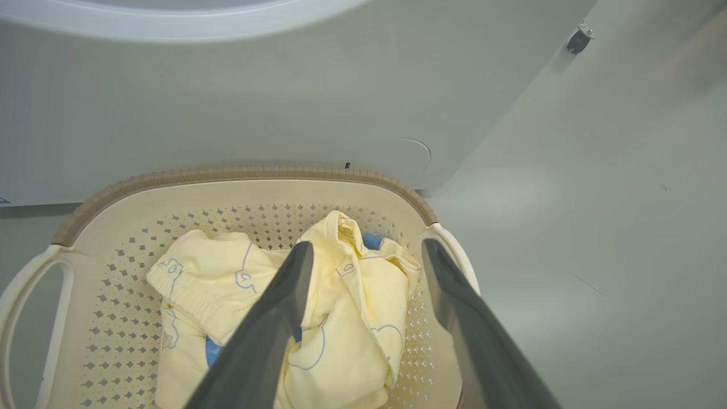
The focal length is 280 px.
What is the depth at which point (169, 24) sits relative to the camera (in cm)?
16.5

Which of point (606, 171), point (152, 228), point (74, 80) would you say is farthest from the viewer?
point (606, 171)

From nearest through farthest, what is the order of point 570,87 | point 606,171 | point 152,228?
1. point 152,228
2. point 606,171
3. point 570,87

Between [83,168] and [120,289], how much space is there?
0.418 feet

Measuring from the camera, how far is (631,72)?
86.4cm

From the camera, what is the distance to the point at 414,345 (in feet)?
0.824

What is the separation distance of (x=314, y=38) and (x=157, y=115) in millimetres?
139

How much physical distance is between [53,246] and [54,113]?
0.341 ft

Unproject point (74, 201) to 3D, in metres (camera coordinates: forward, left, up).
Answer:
(0.295, 0.319, 0.018)

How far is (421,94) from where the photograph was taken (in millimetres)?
244

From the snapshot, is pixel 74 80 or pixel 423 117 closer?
pixel 74 80

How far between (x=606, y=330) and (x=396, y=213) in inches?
15.96

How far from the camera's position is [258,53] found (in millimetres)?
185

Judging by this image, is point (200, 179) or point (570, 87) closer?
point (200, 179)

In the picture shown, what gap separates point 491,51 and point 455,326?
22.6 centimetres

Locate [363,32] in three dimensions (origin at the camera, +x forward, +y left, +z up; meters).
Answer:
(0.185, -0.001, 0.125)

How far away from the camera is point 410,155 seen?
1.071 ft

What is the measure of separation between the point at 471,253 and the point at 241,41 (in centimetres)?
38.2

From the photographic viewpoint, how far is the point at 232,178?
0.758 feet

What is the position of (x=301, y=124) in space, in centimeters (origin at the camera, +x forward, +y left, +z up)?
(25.2, 5.5, 8.5)

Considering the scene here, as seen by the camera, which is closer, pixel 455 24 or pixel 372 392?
pixel 455 24

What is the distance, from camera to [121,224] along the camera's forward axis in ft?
0.685

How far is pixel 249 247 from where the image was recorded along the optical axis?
256 mm
